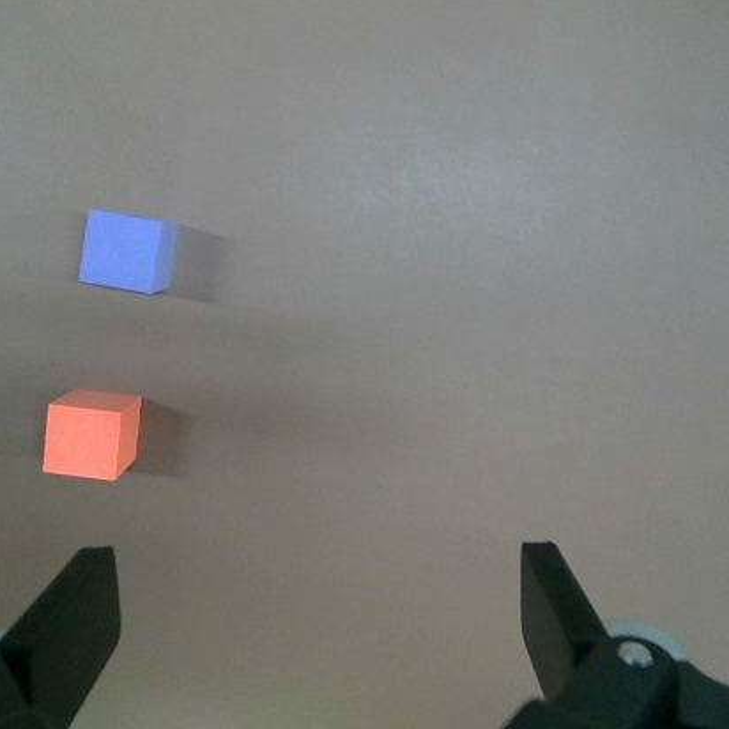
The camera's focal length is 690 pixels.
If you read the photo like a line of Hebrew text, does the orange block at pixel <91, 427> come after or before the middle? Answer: After
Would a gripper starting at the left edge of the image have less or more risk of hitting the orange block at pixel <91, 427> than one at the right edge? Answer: More
